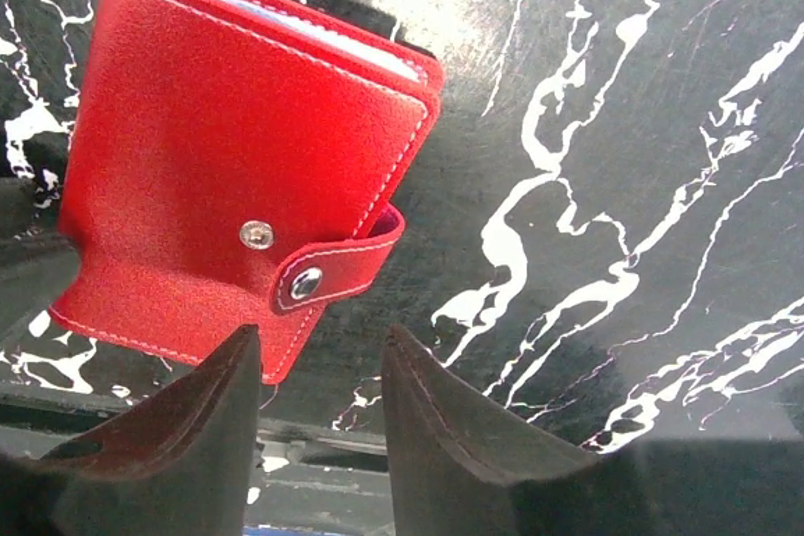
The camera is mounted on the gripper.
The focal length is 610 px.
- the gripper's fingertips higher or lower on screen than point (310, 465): Higher.
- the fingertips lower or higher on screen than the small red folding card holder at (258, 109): Lower.
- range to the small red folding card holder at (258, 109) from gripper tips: 5.6 centimeters.
